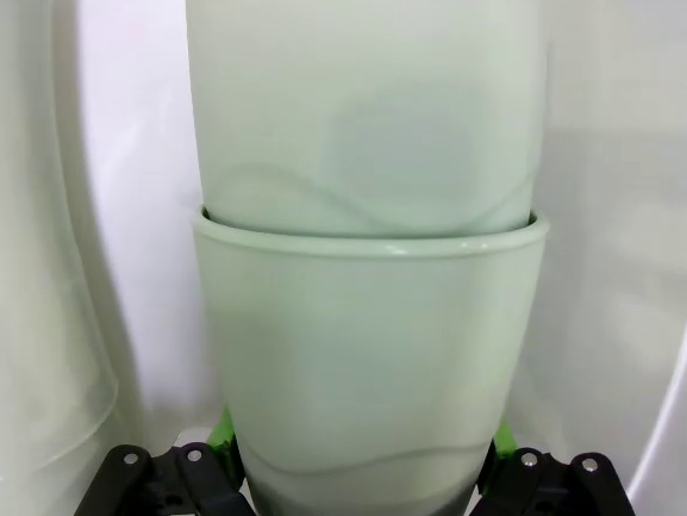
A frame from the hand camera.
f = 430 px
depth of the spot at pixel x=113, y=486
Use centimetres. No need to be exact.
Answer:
The depth is 8 centimetres.
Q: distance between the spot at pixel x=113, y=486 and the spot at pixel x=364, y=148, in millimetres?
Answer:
approx 87 millimetres
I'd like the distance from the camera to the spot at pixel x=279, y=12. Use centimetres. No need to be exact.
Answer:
It's 5 centimetres away.
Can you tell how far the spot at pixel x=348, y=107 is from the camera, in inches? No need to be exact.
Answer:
Depth: 2 inches.
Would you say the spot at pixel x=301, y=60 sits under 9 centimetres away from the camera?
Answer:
Yes.
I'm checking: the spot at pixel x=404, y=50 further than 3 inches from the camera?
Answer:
No.
